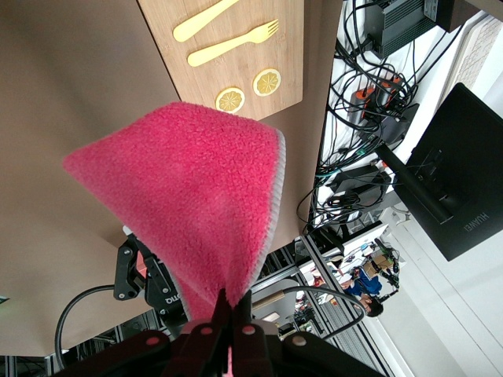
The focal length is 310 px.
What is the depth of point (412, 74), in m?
0.754
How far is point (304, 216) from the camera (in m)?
1.148
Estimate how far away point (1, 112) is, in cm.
39.1
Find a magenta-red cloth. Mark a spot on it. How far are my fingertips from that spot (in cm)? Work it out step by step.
Where the fingertips would meet: at (234, 306), depth ≈ 16.4 cm
Magenta-red cloth: at (189, 176), depth ≈ 19.1 cm
Ahead = object depth − fingertip depth = 19.1 − 16.4 = 2.7 cm
Right of the fingertips ≈ -3.0 cm
Down from the fingertips ≈ -7.2 cm
Straight-line distance = √(ahead² + right² + down²) = √(2.7² + (-3.0)² + (-7.2)²) = 8.3 cm
